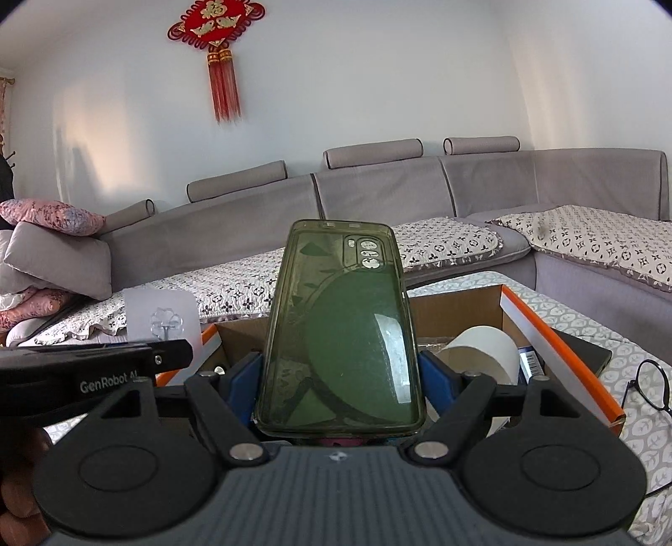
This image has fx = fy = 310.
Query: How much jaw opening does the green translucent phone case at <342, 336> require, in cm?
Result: The breadth of the green translucent phone case at <342, 336> is about 5.8 centimeters.
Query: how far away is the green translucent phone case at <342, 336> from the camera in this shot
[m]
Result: In camera coordinates, the green translucent phone case at <342, 336> has a depth of 0.120 meters.
